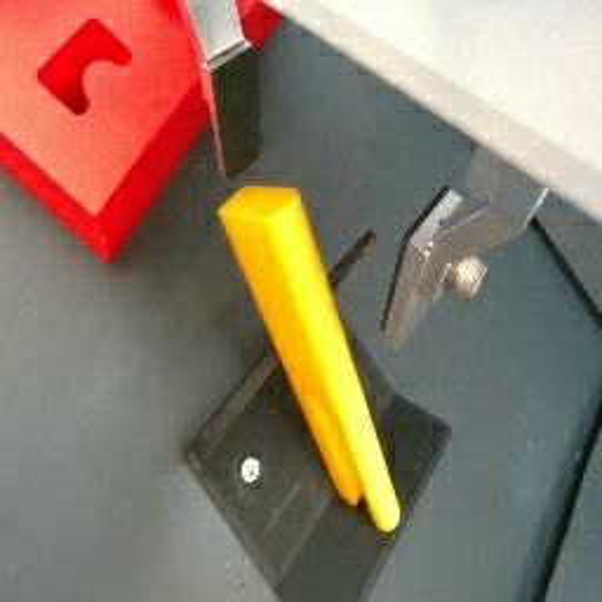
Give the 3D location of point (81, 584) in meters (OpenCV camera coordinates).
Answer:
(-0.106, 0.106, 0.181)

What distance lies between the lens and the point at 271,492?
0.212 m

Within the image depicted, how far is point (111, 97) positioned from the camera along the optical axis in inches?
7.38

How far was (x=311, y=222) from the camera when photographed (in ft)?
0.879

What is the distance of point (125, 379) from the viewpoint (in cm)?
20.7

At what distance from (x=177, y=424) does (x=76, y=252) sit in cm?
9.6

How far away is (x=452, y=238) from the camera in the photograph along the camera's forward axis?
3.88 inches

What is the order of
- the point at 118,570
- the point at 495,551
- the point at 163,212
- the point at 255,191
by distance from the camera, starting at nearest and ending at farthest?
the point at 255,191 → the point at 118,570 → the point at 163,212 → the point at 495,551

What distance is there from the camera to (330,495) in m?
0.223

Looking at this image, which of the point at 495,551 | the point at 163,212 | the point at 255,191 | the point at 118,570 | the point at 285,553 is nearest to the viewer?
the point at 255,191

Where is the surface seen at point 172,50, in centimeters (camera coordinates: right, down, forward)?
(-6.8, -10.6, 20.5)

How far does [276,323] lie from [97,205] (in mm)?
97

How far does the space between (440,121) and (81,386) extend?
1.075 ft

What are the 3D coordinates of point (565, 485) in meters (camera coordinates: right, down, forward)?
(0.217, 0.111, 0.291)

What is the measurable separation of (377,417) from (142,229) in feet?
0.580

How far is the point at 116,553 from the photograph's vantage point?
0.616 ft

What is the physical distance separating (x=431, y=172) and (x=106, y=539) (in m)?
0.307

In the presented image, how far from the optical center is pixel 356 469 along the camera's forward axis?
17.7cm

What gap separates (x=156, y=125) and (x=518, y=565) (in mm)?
324

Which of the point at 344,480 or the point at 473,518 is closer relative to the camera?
the point at 344,480

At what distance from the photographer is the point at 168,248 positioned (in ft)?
0.756

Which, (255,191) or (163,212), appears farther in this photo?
(163,212)

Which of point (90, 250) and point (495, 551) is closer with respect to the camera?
point (90, 250)
